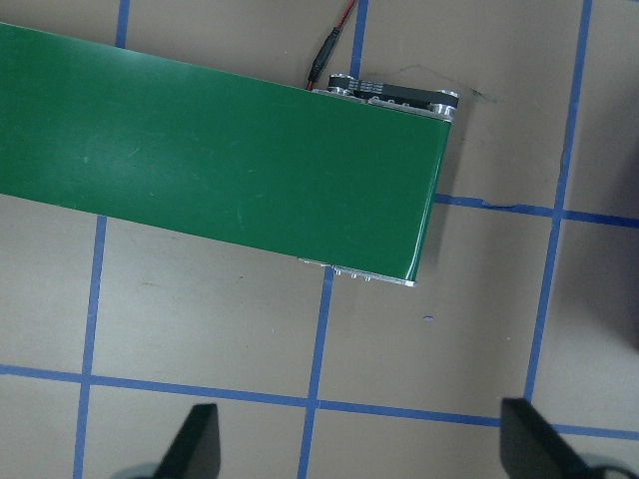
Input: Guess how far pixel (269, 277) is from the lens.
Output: The distance between the camera and pixel (269, 277) comes out to 497 mm.
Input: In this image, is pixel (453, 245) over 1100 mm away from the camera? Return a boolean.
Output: false
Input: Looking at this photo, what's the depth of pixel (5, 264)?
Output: Pixel (5, 264) lies at roughly 485 mm from the camera.
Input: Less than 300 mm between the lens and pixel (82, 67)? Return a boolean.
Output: false
